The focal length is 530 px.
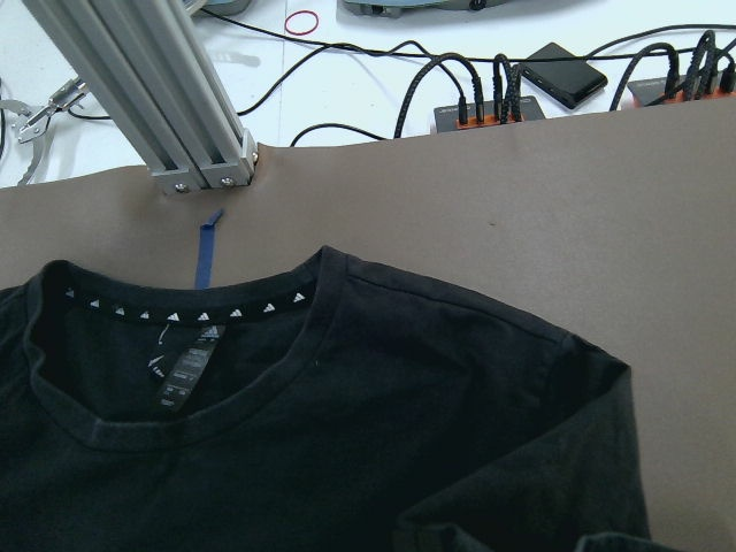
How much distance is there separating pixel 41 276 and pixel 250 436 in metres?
0.176

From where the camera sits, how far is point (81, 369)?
1.027ft

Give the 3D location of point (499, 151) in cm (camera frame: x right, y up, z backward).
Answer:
(8.7, 8.2, -35.5)

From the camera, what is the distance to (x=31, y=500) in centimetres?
28.0

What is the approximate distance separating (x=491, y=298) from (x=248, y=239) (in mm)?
159

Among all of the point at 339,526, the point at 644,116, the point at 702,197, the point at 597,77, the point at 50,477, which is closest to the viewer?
the point at 339,526

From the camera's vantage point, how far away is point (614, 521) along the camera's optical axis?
217 millimetres

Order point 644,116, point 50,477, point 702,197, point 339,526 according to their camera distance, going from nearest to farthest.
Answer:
point 339,526
point 50,477
point 702,197
point 644,116

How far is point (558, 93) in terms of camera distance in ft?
1.638

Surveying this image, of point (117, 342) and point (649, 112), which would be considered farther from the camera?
point (649, 112)

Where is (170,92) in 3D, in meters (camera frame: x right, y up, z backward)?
(-0.110, 0.101, -0.295)

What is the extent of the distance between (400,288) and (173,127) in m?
0.165

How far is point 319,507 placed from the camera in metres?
0.260

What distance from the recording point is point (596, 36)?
21.18 inches

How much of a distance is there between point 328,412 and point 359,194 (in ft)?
0.478

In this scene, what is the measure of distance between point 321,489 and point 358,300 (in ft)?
0.332

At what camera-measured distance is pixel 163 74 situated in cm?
28.4

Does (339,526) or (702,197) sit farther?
(702,197)

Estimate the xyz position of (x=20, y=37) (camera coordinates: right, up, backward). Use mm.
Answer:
(-446, 303, -675)

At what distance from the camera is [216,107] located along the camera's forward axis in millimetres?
309

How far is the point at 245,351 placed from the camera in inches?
12.08

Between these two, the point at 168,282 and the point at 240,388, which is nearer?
the point at 240,388

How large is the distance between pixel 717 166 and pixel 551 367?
177 millimetres
